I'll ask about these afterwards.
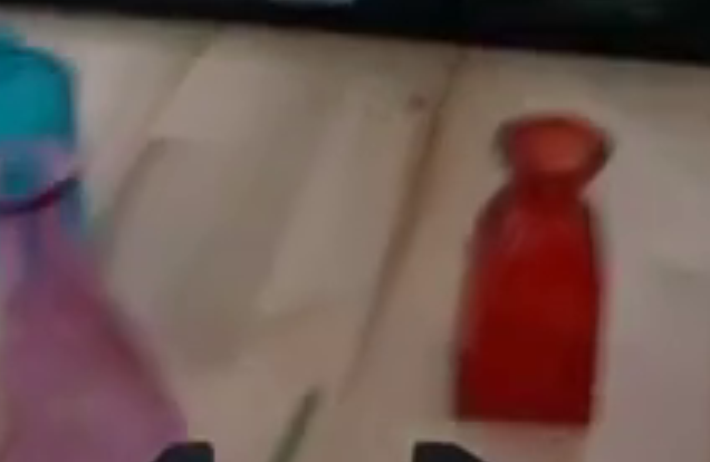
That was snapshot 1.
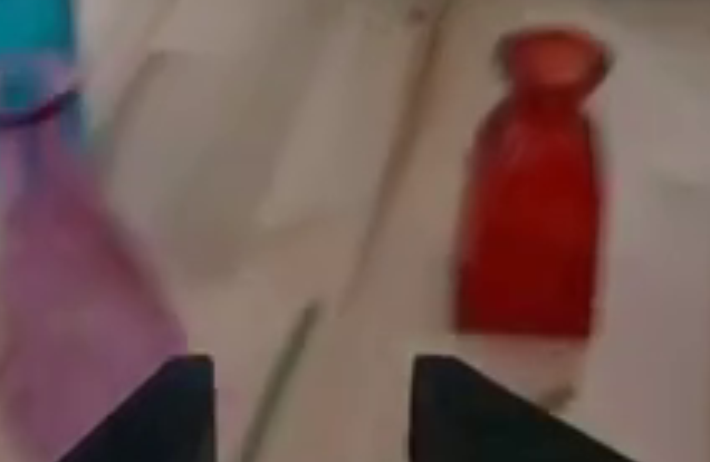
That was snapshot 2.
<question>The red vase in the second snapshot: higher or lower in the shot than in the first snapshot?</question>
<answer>Higher.</answer>
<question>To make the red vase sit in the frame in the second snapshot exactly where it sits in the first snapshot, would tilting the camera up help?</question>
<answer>Yes.</answer>
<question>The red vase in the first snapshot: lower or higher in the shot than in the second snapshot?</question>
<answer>Lower.</answer>
